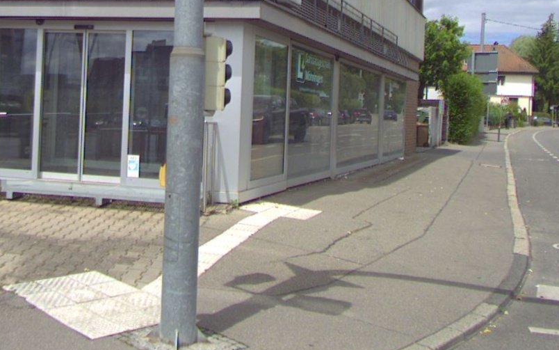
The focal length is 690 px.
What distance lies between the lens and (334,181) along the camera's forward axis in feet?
42.8

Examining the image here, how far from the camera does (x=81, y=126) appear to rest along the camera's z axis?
29.7ft

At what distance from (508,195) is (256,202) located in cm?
589

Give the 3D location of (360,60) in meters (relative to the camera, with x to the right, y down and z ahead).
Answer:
(1.71, -2.41, 15.60)

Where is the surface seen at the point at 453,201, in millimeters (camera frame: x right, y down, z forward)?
(2613, 356, 11711)

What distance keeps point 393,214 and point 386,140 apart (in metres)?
9.56

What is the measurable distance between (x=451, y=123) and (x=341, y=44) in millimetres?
22475

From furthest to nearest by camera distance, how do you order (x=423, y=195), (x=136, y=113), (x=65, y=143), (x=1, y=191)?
(x=136, y=113)
(x=423, y=195)
(x=65, y=143)
(x=1, y=191)

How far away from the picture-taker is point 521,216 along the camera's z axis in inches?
420

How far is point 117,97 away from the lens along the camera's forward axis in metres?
48.1

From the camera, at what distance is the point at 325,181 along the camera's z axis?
13.0 m

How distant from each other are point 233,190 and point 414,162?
34.2ft

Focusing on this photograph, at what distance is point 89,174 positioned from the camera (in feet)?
30.2

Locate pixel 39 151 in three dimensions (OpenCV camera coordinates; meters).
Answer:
(-3.91, -0.33, 10.95)

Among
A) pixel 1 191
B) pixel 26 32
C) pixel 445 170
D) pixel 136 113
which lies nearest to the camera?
pixel 1 191

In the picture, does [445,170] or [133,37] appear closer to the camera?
[133,37]

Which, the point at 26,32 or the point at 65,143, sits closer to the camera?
the point at 26,32

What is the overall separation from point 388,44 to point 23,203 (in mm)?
12264

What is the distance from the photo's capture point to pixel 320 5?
40.4 feet

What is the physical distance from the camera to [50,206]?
7869 millimetres

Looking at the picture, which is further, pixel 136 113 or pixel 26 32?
pixel 136 113

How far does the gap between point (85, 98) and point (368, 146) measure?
1053cm

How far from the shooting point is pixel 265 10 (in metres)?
8.67
